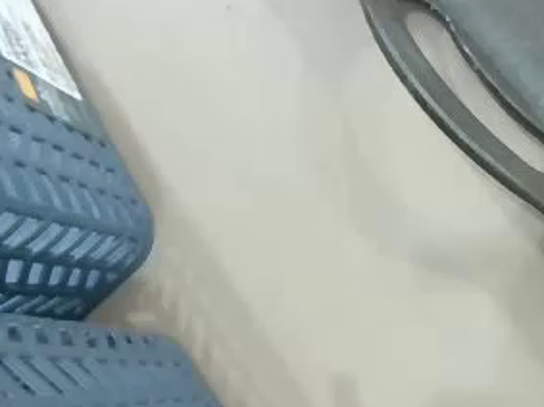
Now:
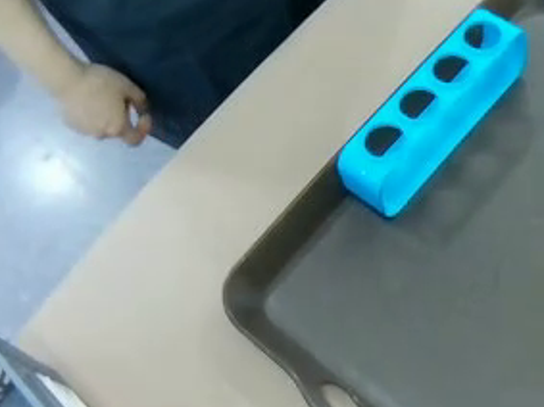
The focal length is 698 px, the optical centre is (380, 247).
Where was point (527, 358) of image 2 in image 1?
out of view
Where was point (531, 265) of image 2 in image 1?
out of view
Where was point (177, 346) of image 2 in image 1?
out of view
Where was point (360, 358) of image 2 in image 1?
out of view
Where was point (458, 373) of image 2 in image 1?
out of view
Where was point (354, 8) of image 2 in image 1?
out of view
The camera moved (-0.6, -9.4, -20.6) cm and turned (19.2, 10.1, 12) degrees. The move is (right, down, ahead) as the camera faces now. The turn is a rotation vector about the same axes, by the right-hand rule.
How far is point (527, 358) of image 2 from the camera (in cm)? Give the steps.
Same point in image 1: out of view, so can't triangulate
Depth ≈ 46.5 cm
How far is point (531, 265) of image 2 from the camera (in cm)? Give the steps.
Same point in image 1: out of view, so can't triangulate
Depth ≈ 48.9 cm
